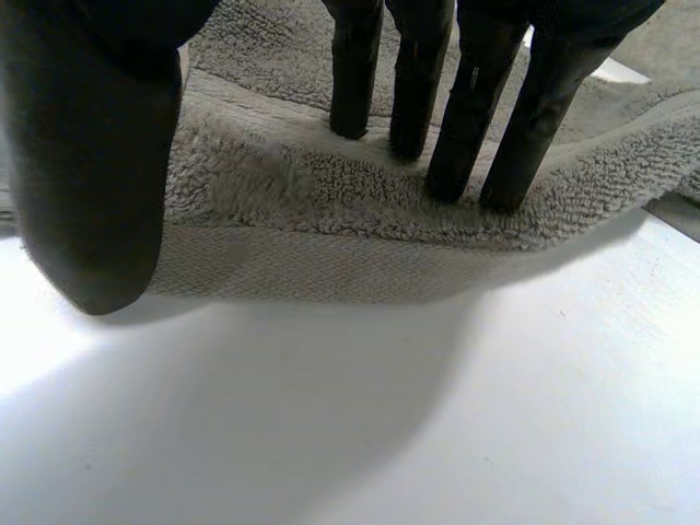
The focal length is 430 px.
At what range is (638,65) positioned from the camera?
614 millimetres

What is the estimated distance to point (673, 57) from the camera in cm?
58.7

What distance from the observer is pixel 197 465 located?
173 millimetres

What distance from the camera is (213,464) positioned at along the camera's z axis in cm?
17.5

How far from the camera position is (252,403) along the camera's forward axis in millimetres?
192

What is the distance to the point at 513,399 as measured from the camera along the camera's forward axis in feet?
0.709
